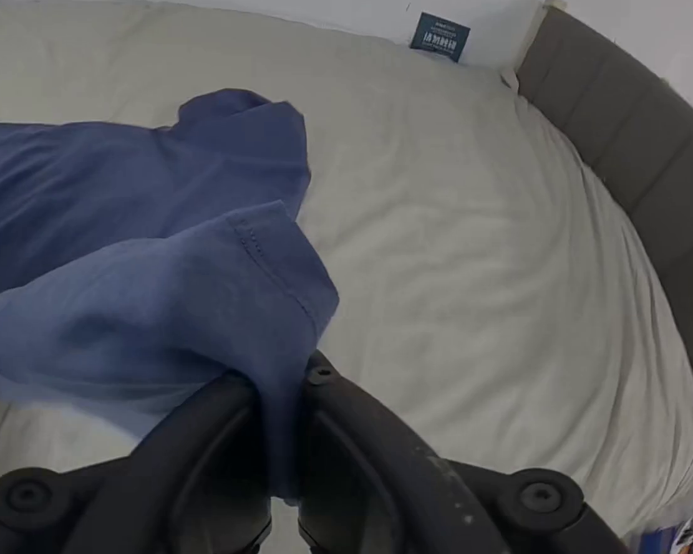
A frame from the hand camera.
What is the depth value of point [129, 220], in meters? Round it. Depth: 0.32 meters.
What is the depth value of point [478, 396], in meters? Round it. Depth: 0.35 meters.
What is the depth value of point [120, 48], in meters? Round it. Depth: 0.48 meters.
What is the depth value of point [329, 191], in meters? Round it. Depth: 0.43 meters.
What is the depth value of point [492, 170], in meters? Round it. Depth: 0.57 meters.
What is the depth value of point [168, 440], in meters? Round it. Depth: 0.07 meters.
